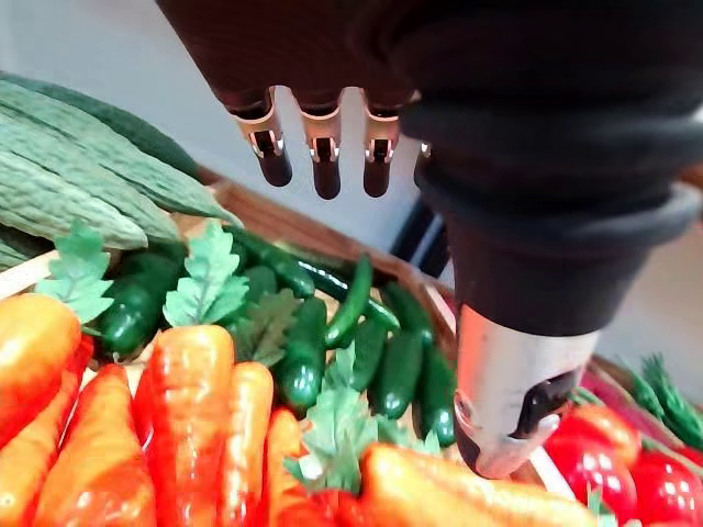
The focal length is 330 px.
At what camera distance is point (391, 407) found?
25.1 cm

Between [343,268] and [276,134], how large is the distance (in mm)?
300

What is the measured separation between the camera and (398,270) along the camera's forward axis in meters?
0.528

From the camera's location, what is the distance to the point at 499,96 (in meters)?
0.050

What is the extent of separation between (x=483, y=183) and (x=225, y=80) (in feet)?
0.232

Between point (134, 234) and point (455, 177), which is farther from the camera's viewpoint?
point (134, 234)

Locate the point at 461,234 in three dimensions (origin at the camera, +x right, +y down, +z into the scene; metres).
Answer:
(0.021, -0.008, 0.068)

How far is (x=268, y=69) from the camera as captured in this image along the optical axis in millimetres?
78

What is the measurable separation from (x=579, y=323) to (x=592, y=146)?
3.8 cm

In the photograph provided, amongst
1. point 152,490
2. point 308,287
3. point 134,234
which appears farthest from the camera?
point 308,287

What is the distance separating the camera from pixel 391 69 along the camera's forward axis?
67 millimetres

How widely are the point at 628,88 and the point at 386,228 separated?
0.626 metres

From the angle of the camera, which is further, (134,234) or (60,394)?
(134,234)

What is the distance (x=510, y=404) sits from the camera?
0.277 feet

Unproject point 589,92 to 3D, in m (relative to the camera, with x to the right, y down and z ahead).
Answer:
(0.031, -0.024, 0.045)

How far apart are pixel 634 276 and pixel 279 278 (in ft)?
0.993

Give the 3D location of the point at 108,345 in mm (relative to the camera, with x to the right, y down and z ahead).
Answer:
(-138, 40, 181)

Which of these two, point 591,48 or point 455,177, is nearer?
point 591,48

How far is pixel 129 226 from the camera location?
223mm

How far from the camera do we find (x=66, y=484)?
91 mm

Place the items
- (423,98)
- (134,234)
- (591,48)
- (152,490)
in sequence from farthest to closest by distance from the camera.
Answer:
(134,234) > (152,490) > (423,98) > (591,48)

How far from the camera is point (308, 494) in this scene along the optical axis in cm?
12.0

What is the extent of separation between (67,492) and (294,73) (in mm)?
125
